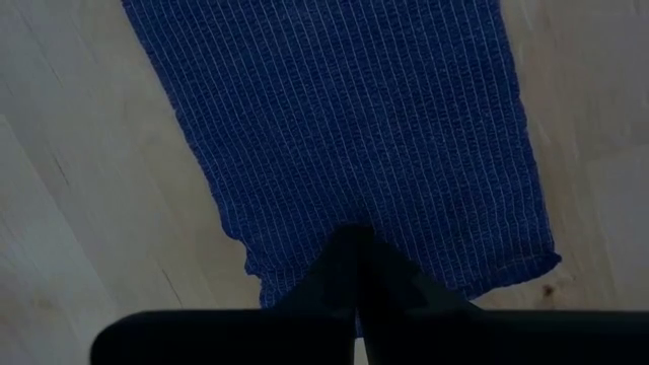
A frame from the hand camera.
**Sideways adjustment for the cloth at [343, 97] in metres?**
0.006 to the left

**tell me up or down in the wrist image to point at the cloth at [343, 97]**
up

